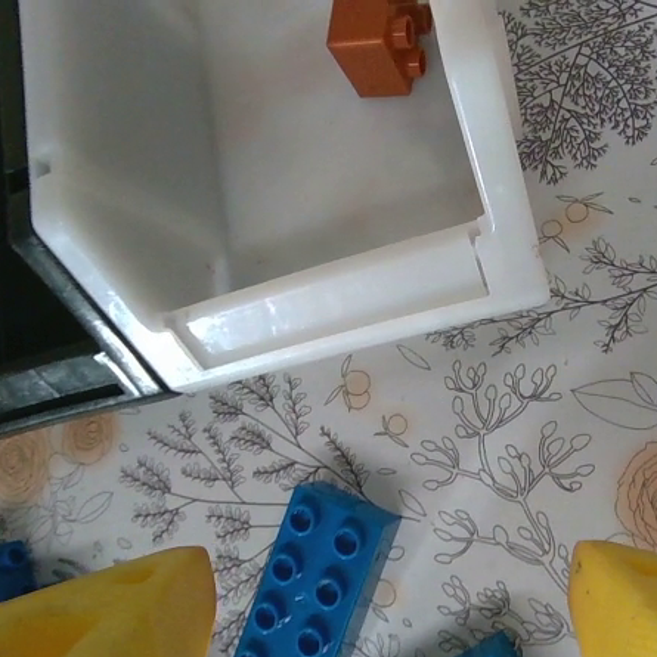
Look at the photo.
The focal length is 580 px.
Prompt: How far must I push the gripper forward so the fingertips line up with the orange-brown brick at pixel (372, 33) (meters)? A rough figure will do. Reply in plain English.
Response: The fingertips would draw level with the orange-brown brick at pixel (372, 33) after a forward move of 0.13 meters.

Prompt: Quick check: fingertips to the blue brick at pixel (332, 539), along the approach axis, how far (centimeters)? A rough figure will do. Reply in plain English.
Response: Ignoring sideways offset, the blue brick at pixel (332, 539) is ahead of the fingertips along the approach axis by 6 centimeters.

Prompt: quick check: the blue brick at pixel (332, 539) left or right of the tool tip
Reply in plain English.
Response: The side of the gripper that the blue brick at pixel (332, 539) is on is the left.

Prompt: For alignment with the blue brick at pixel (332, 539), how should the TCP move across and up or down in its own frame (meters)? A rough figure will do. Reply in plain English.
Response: To line the gripper up with the blue brick at pixel (332, 539) in its own frame, it should move 0.02 meters left and 0.05 meters down.

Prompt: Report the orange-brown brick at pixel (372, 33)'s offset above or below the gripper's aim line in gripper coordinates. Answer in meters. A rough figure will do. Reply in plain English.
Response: In the gripper's own frame, the vertical correction needed to align with the orange-brown brick at pixel (372, 33) is 0.09 meters up.

